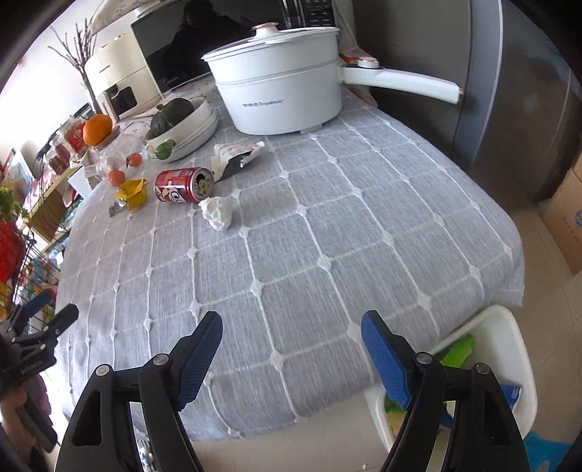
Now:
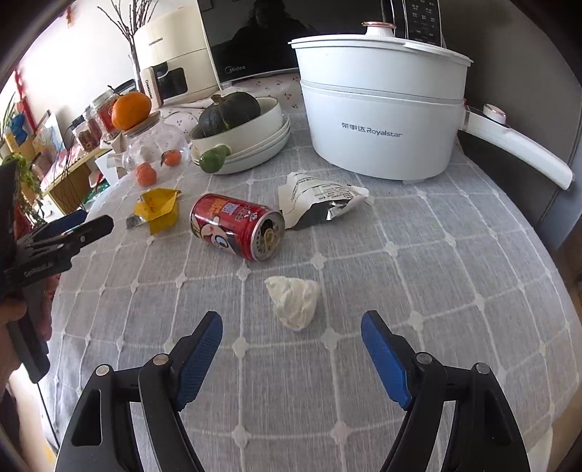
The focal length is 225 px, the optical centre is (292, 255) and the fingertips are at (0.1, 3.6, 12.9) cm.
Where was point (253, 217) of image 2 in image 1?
[190, 173]
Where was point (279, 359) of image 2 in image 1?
[215, 252]
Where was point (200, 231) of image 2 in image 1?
[162, 193]
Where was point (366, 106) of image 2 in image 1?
[259, 88]
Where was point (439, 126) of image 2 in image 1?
[314, 86]
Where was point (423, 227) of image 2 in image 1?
[310, 156]
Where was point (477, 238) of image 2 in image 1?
[359, 154]
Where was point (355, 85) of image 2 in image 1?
[249, 77]
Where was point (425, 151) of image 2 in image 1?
[308, 106]
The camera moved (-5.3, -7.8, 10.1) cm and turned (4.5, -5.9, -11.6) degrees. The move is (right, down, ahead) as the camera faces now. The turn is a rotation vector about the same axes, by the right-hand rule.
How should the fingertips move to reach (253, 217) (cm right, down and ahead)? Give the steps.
In image 1: (190, 173)
Lens distortion: too large to triangulate
Estimated depth: about 17.8 cm
Right of the camera = (x - centre x) * depth / focal length = (253 - 292) * 17.8 / 225 = -3.1 cm
Down from the camera = (y - centre y) * depth / focal length = (217 - 255) * 17.8 / 225 = -3.0 cm
From the fingertips = (right, down, depth) - fingertips = (-3.1, -3.0, 17.8) - (0.1, 3.6, 12.9) = (-3.2, -6.6, 4.9) cm
Between the fingers? no
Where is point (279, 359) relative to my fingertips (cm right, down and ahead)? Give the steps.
In image 1: (215, 252)
Lens distortion: too large to triangulate
Estimated depth: about 15.5 cm
Right of the camera: about -1.0 cm
Down from the camera: about 7.8 cm
From the fingertips = (right, down, depth) - fingertips = (-1.0, 7.8, 15.5) - (0.1, 3.6, 12.9) = (-1.1, 4.2, 2.6) cm
Between the fingers? no
